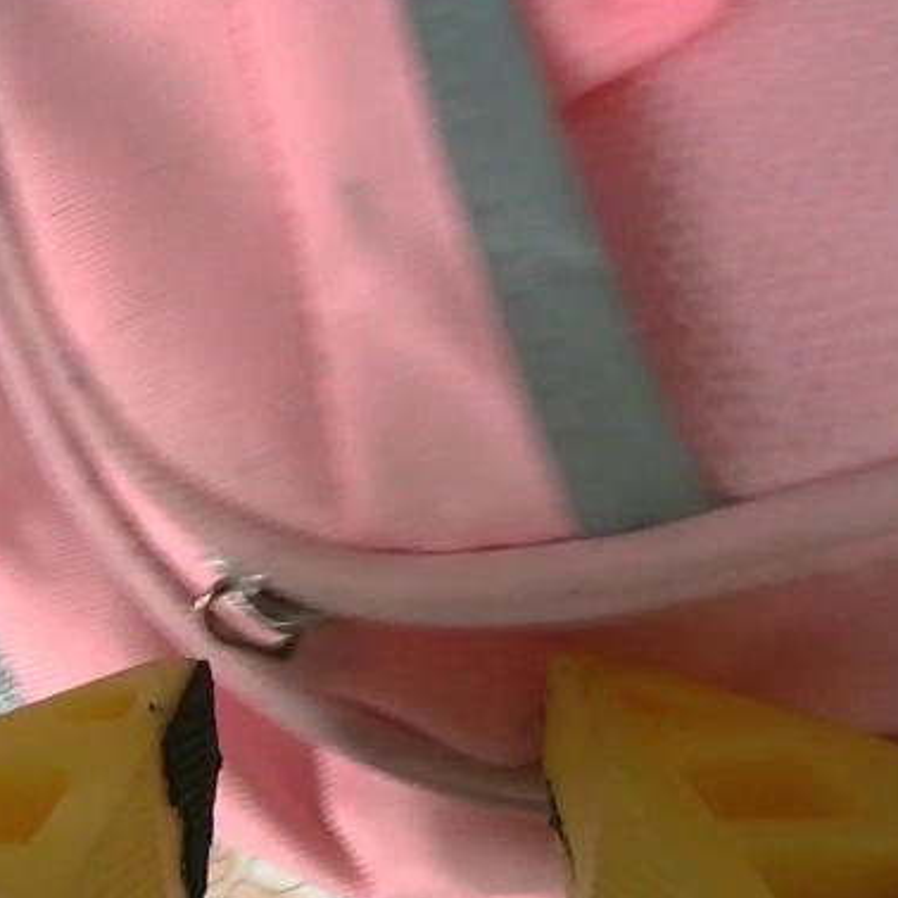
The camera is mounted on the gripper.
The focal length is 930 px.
Scanning sideways across the image, starting from which edge, right or left, would the metal zip slider turn up sooner? Answer: Left.
Which side border of the image, right or left, has less space between it and the metal zip slider? Answer: Left.
